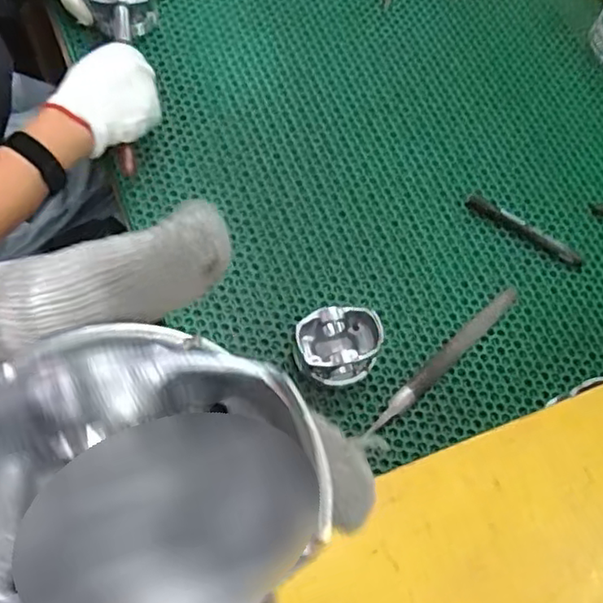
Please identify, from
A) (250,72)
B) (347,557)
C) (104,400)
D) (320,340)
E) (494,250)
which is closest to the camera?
(104,400)

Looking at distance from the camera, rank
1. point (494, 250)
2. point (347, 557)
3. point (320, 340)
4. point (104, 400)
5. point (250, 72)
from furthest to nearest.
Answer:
point (250, 72) → point (494, 250) → point (320, 340) → point (347, 557) → point (104, 400)

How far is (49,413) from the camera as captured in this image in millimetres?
126

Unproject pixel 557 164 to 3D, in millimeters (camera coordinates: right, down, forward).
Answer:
(308, -164, 757)

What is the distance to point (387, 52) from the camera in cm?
80.7

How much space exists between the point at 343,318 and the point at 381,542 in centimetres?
24.7

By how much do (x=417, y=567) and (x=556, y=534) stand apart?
100 mm

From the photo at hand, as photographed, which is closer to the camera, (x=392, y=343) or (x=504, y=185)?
(x=392, y=343)

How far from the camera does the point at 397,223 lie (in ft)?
2.310

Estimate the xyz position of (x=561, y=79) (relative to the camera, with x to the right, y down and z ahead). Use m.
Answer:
(0.335, -0.286, 0.813)

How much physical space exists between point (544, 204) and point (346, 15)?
13.98 inches

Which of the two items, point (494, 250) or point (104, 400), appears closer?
point (104, 400)

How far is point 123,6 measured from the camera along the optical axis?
0.733 meters

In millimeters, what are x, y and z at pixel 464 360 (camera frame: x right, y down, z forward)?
(167, 60, 642)

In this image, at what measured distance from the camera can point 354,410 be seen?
0.613 m

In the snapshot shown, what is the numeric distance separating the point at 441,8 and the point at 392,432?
58.0cm

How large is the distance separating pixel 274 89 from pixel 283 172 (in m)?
0.120

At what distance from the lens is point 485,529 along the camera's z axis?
16.43 inches

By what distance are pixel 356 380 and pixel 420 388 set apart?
68 mm

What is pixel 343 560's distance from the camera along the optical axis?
40.0 cm

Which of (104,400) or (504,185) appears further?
(504,185)

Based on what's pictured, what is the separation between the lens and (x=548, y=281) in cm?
68.8

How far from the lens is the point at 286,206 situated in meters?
0.702
